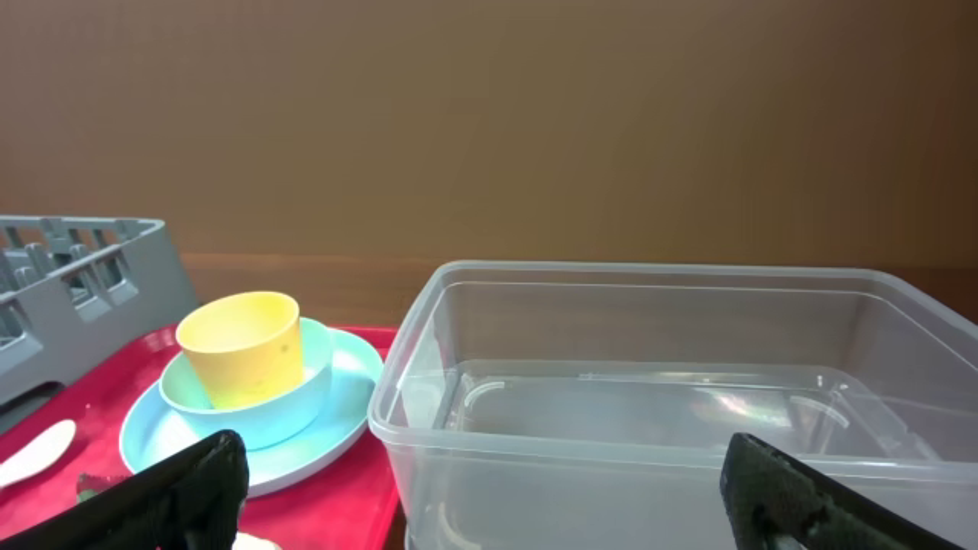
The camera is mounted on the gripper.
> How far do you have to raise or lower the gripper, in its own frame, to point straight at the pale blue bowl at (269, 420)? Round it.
down: 15 cm
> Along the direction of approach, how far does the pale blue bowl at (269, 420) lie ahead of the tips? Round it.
~18 cm
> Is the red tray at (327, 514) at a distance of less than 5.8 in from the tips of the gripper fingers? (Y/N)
N
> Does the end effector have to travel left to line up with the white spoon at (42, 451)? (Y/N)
Y
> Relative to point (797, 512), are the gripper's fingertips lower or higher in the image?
higher
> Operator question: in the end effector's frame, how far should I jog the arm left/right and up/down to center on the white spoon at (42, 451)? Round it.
left: 31 cm; down: 18 cm
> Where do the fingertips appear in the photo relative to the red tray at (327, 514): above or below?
above
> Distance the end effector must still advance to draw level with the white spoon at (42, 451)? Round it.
~19 cm
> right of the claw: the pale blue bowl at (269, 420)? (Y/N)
N
